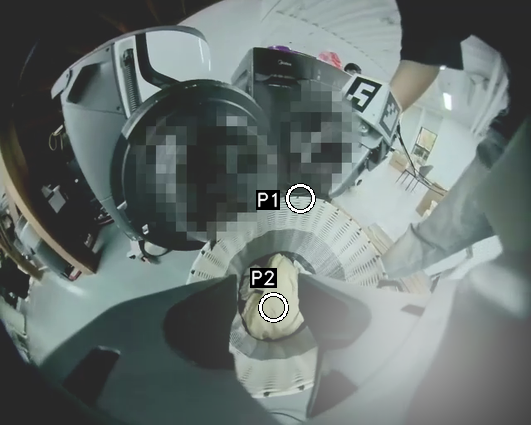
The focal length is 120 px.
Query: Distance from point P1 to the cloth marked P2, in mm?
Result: 366
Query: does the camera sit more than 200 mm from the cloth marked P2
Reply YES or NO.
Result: YES
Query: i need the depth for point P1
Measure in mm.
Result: 354
